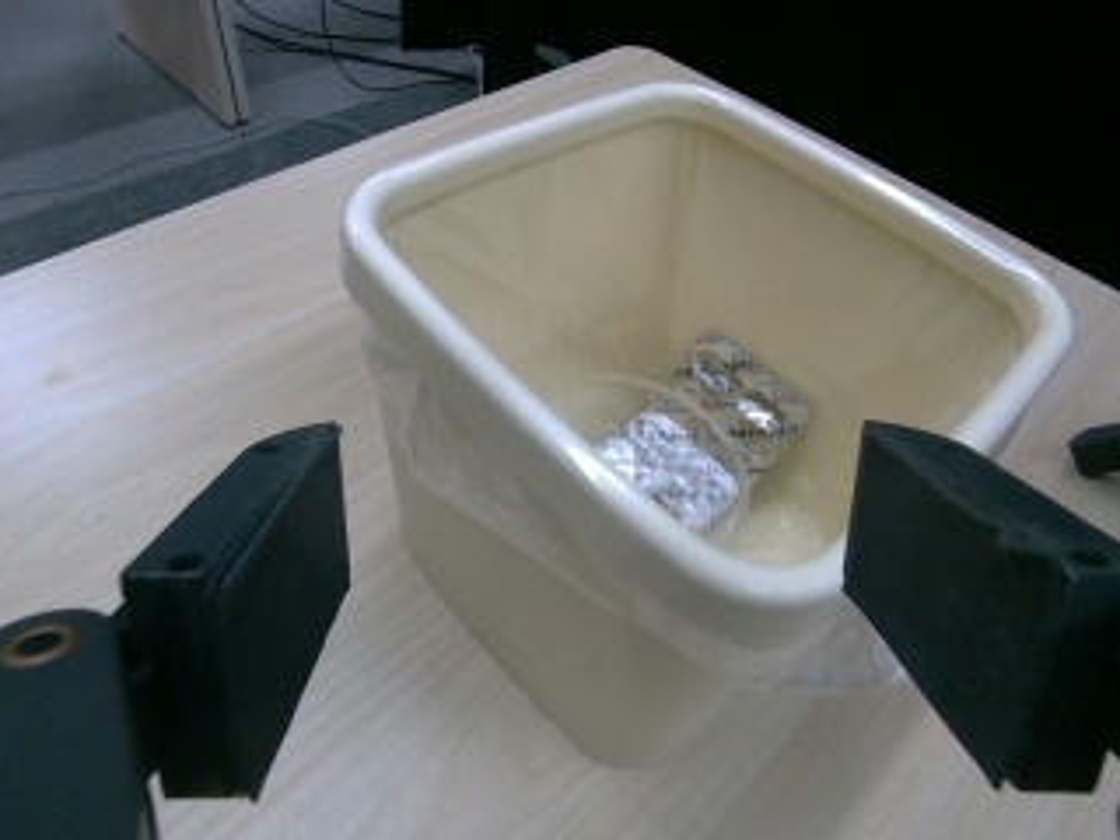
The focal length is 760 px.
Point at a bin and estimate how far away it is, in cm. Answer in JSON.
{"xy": [642, 218], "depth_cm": 29.0}
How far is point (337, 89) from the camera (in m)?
1.774
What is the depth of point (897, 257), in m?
0.241
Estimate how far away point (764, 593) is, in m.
0.141
